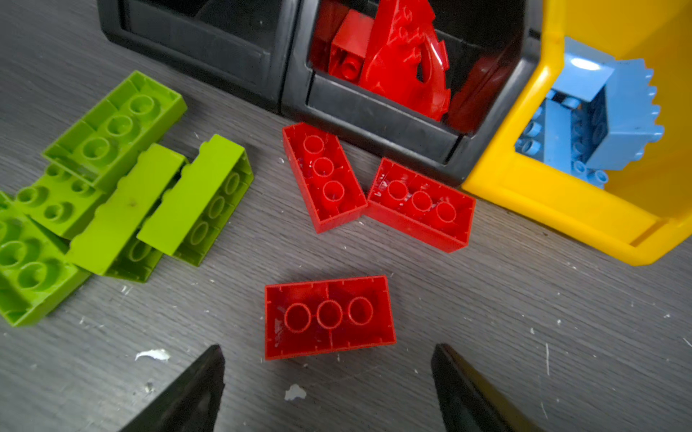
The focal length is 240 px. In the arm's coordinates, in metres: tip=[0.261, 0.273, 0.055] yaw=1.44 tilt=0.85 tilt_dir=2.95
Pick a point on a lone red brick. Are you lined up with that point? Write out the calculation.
Lone red brick: pixel (329, 318)
Going straight down, the gripper lands at: (325, 349)
Gap right in the image ≈ 0.002 m
Gap up in the image ≈ 0.013 m
Image right, in the arm's axes = (cos(yaw), sin(yaw)) = (cos(1.44), sin(1.44)) = (0.130, 0.991)
Image up, in the arm's axes = (-sin(yaw), cos(yaw)) = (-0.991, 0.130)
Move = gap right × image right + gap up × image up = 0.002 × (0.130, 0.991) + 0.013 × (-0.991, 0.130) = (-0.013, 0.004) m
New position = tip + move = (0.261, 0.273) + (-0.013, 0.004) = (0.248, 0.277) m
Length of the move = √((-0.013)² + 0.004²) = 0.014 m
Lined up (within 0.02 m)? 0.014 < 0.02, so yes
